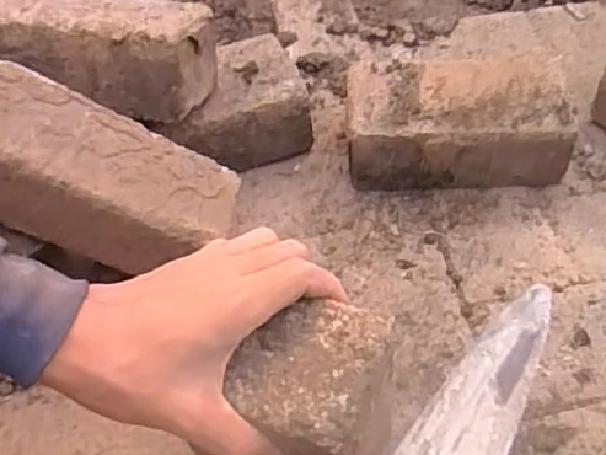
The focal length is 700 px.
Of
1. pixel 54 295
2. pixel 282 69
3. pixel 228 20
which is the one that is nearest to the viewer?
pixel 54 295

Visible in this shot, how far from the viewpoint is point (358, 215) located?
682 millimetres

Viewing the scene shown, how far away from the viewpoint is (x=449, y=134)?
642mm

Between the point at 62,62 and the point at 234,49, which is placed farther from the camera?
the point at 234,49

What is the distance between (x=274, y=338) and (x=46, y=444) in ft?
0.981

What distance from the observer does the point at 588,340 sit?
58.5 centimetres

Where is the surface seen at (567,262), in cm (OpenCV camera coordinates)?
(24.3, 3.2, 63.3)

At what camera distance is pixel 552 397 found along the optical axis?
552 millimetres

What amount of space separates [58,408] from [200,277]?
309 mm

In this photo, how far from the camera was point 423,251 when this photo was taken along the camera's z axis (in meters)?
0.652

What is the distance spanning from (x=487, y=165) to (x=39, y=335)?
0.479 metres

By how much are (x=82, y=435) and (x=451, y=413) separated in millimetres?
380

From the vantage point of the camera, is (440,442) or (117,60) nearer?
(440,442)

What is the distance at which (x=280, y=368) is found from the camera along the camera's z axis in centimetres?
34.1

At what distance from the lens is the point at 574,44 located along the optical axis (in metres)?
0.853

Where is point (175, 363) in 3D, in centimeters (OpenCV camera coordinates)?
(-5.7, 6.0, 31.4)

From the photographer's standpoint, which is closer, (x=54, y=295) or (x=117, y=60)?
(x=54, y=295)

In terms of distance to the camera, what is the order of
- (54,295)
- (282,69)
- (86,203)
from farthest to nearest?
1. (282,69)
2. (86,203)
3. (54,295)

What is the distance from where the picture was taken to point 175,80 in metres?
0.591

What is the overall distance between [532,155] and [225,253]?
1.330ft

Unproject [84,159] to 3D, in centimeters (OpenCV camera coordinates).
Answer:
(-15.8, -4.9, 52.3)

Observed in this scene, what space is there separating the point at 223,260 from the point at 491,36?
2.086ft

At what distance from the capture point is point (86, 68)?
1.973 ft
